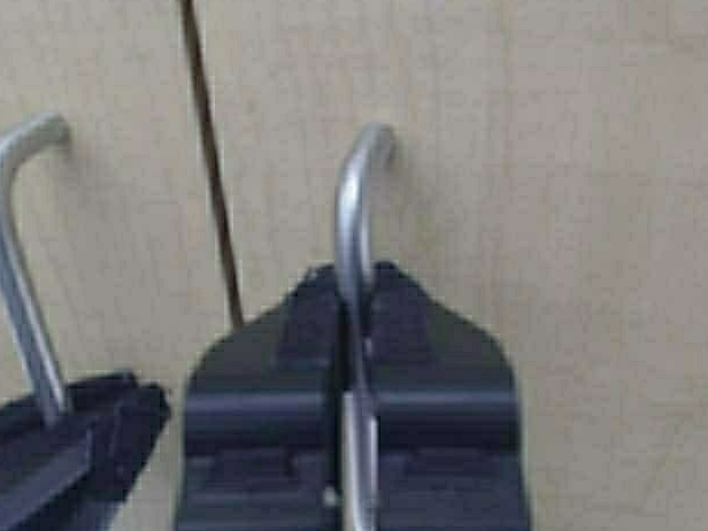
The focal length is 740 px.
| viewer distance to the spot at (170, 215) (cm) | 15.5 |
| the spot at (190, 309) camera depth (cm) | 16.8 |
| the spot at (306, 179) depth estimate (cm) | 14.2 |
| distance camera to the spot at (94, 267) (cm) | 16.7 |
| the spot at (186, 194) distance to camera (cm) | 15.2 |
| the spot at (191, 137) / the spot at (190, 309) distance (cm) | 4.2 |
